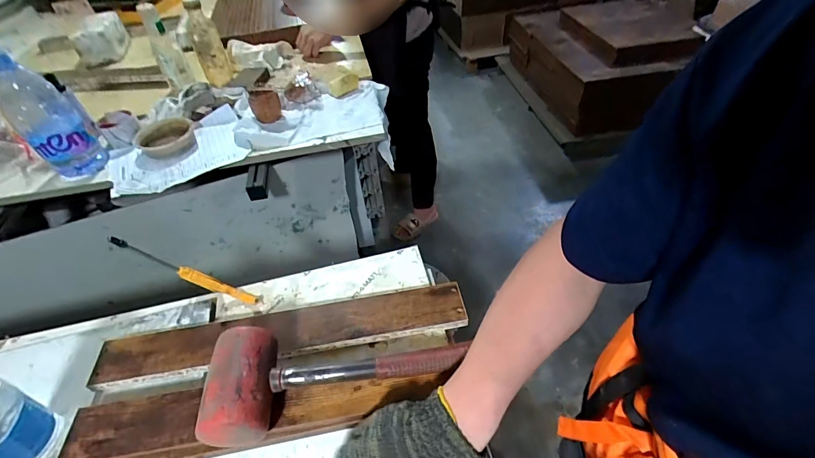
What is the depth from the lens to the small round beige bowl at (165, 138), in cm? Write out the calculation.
Opposite edges: (134, 144), (194, 129)
Real size across the line of sight ~ 14.0 cm
Size in the image = sqrt((194 - 134)**2 + (144 - 129)**2) = 62 px
Focal length ~ 390 px
Distance = focal length * real size / size in the image = 390 * 14.0 / 62 = 88.1 cm
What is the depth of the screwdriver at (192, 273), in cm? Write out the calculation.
Opposite edges: (109, 240), (257, 303)
Real size across the line of sight ~ 23.0 cm
Size in the image = sqrt((257 - 109)**2 + (303 - 240)**2) = 161 px
Distance = focal length * real size / size in the image = 390 * 23.0 / 161 = 55.7 cm
